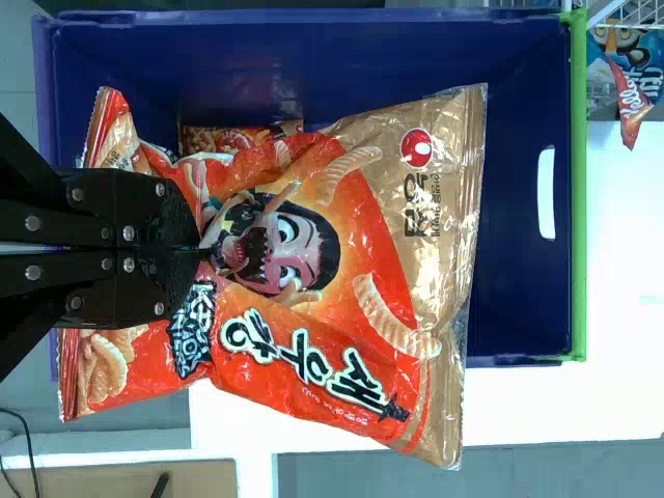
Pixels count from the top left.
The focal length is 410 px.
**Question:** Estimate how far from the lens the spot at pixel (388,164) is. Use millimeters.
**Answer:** around 166 mm

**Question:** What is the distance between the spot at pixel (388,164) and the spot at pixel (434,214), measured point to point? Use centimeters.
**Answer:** around 2.7 cm

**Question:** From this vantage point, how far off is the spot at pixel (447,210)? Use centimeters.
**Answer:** around 16.4 cm

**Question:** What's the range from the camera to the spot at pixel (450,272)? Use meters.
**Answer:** around 0.164 m

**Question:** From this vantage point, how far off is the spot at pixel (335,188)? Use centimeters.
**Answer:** around 16.5 cm

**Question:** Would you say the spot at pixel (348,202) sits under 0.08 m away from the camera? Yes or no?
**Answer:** no

